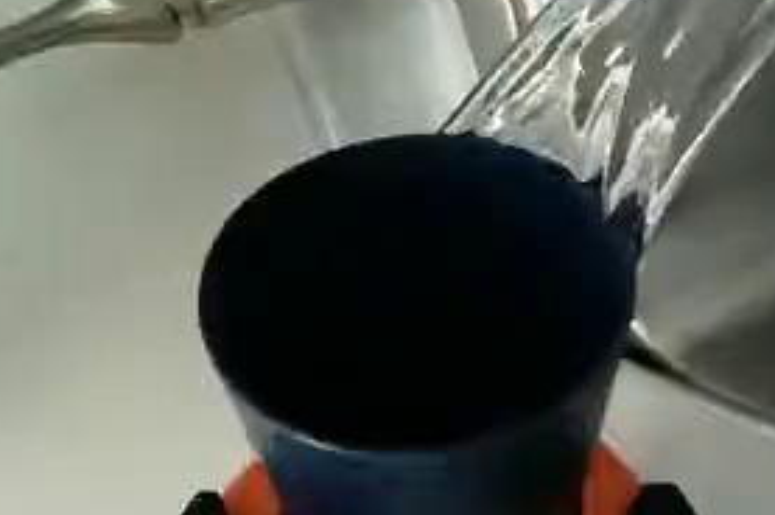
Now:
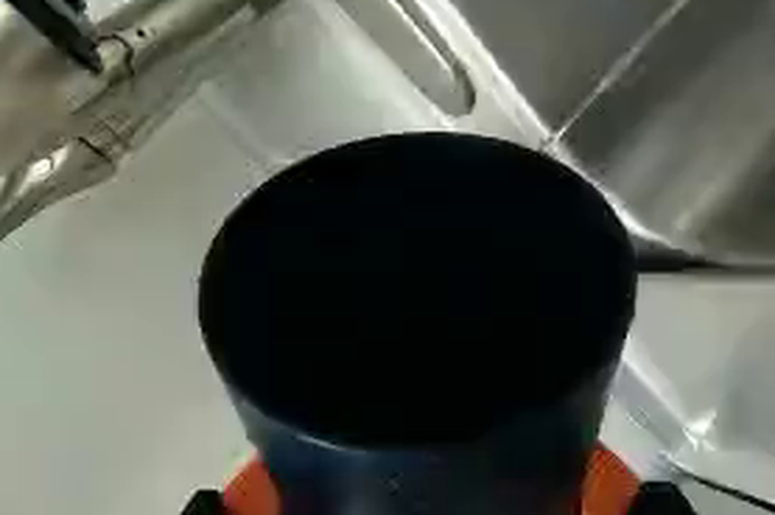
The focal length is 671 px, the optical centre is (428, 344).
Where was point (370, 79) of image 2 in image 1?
[442, 71]
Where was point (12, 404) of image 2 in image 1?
out of view
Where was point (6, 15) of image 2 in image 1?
out of view
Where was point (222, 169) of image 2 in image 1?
[262, 84]
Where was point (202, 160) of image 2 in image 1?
[246, 67]
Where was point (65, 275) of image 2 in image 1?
[59, 114]
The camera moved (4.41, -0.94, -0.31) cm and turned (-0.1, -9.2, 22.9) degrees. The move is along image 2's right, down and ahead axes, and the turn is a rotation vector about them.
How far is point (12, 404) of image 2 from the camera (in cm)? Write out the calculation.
Match in image 1: out of view, so can't triangulate
Depth by eye ≈ 42.6 cm
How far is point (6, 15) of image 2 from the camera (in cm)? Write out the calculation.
Match in image 1: out of view, so can't triangulate
Depth by eye ≈ 13.1 cm
